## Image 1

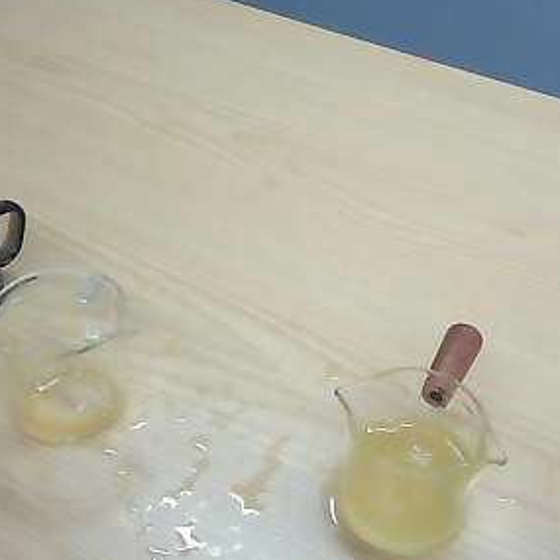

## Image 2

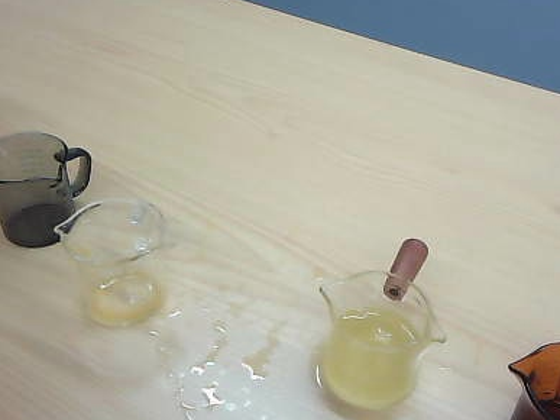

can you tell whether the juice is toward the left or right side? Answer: right
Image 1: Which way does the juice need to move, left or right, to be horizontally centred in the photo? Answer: left
